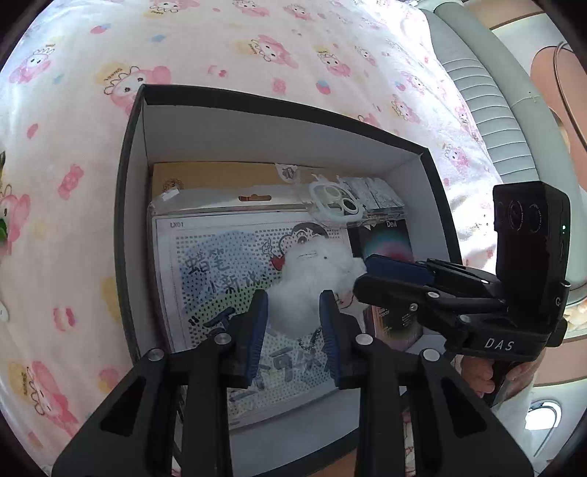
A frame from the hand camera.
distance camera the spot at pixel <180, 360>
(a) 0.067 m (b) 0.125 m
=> a
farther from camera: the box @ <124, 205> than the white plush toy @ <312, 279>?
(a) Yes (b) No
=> b
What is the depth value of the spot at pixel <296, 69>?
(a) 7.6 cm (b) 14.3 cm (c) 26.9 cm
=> c
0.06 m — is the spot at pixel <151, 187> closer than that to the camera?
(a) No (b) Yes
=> a
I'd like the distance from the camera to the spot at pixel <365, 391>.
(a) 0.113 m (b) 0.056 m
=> b
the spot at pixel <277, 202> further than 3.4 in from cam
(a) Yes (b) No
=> a
